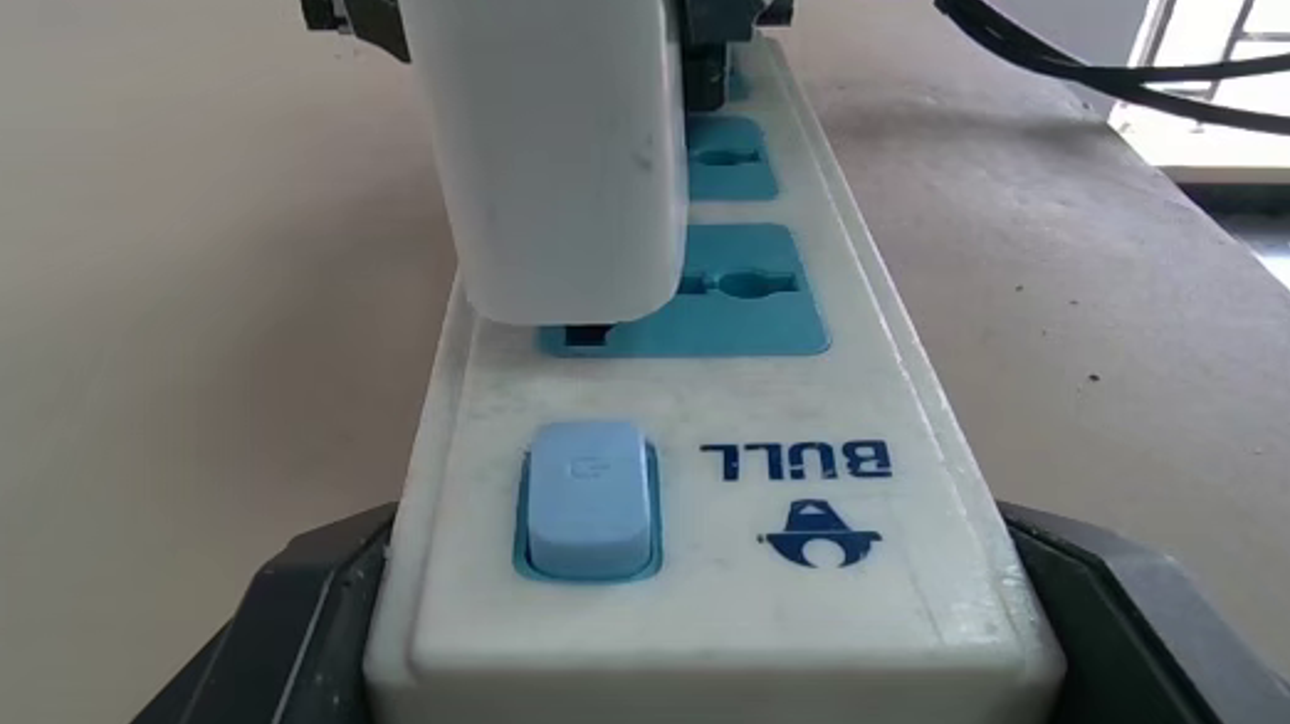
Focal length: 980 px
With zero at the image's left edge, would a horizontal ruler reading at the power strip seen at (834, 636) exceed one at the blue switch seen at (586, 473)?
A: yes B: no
A
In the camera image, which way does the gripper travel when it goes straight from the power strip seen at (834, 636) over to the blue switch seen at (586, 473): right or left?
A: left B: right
A
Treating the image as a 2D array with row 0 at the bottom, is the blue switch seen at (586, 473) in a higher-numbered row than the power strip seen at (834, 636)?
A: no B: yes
B
